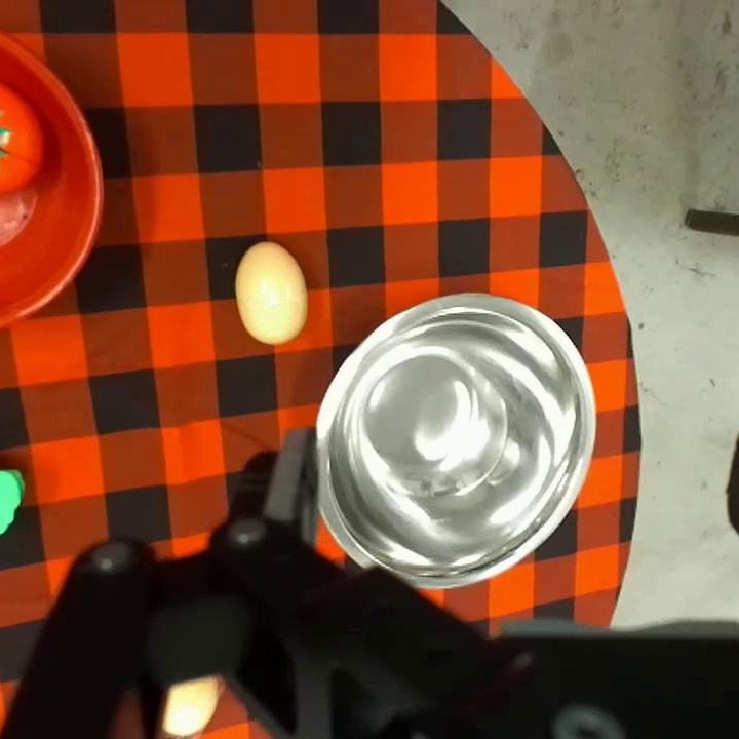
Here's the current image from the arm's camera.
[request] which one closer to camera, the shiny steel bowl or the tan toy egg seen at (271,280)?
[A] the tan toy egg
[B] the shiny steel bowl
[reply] [A] the tan toy egg
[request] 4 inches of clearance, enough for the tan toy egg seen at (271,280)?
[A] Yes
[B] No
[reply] [A] Yes
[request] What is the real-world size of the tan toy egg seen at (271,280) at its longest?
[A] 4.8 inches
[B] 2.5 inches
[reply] [B] 2.5 inches
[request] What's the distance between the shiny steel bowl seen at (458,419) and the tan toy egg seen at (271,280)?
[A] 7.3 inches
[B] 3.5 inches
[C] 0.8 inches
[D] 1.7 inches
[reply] [A] 7.3 inches
